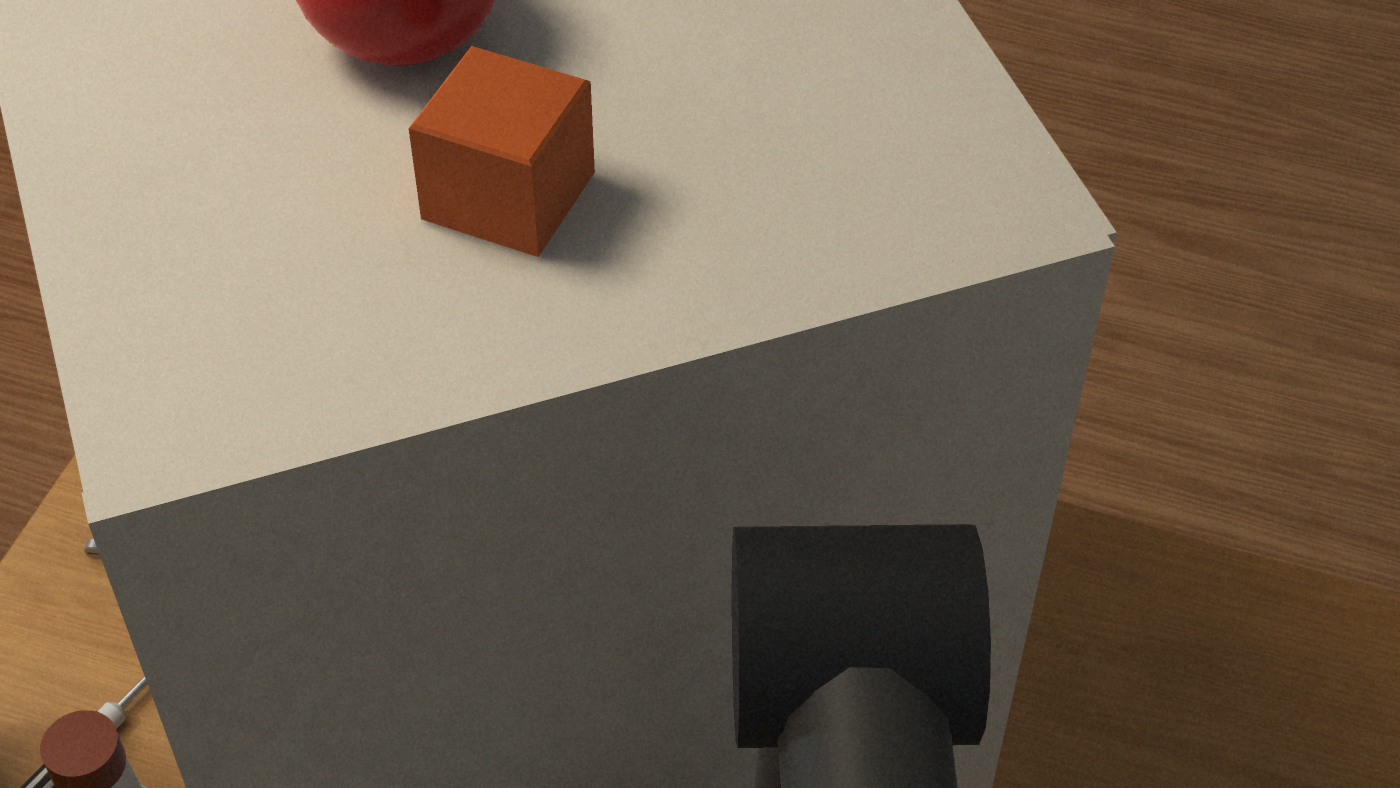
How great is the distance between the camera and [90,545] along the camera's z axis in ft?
3.774

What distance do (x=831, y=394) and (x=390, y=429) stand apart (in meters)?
0.137

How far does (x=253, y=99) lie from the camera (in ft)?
2.182

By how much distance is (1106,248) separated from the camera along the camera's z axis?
2.047 ft

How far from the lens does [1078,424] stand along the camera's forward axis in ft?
6.971

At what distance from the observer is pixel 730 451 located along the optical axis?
633 millimetres

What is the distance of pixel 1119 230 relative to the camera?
230.4cm

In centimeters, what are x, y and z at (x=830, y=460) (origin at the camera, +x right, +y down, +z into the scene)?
(4.1, 2.1, 65.5)

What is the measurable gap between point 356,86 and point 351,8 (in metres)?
0.038

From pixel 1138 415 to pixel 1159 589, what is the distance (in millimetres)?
1007

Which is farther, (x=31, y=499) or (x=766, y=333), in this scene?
(x=31, y=499)

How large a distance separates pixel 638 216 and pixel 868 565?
0.602 feet

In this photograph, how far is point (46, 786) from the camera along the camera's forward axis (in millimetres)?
1053

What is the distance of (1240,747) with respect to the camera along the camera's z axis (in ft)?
3.559

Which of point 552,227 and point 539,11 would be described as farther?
point 539,11

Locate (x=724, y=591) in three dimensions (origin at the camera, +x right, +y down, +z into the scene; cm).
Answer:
(0.8, 6.6, 69.0)
